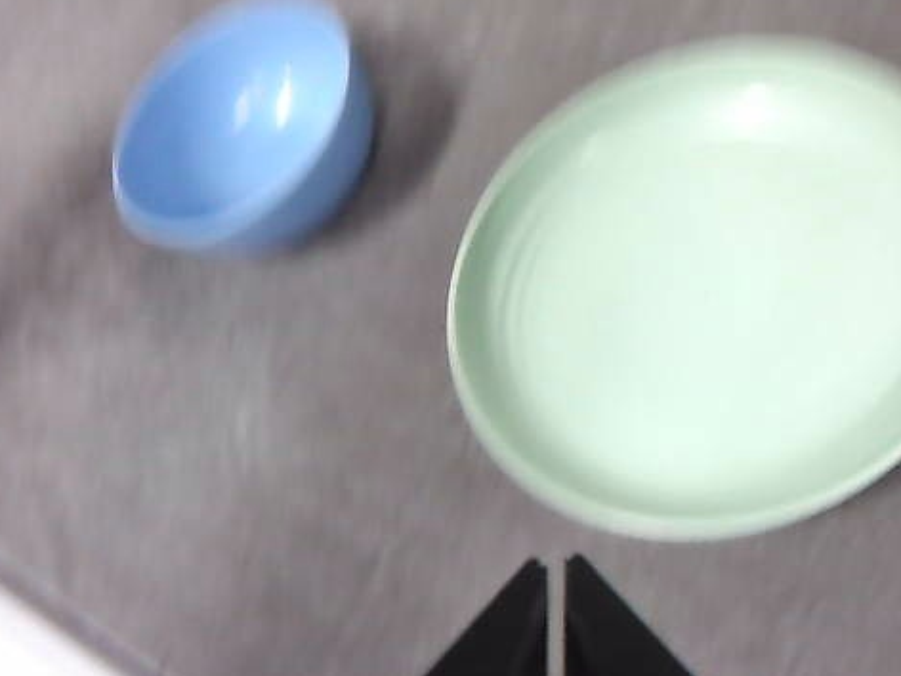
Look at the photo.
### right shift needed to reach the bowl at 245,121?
No

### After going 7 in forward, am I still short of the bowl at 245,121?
Yes

